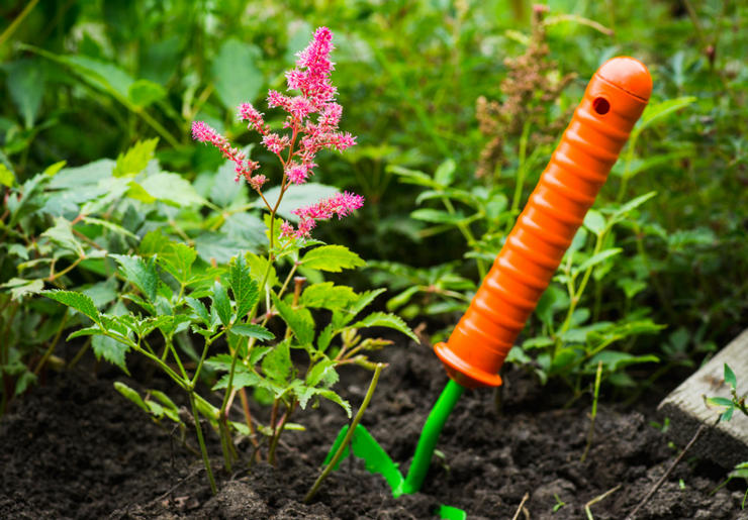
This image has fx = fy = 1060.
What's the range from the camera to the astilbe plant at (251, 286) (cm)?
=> 33.5
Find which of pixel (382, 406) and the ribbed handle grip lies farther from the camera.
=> pixel (382, 406)
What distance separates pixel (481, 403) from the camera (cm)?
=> 46.5
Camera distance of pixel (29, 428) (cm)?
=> 41.5
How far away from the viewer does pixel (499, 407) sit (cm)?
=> 46.0
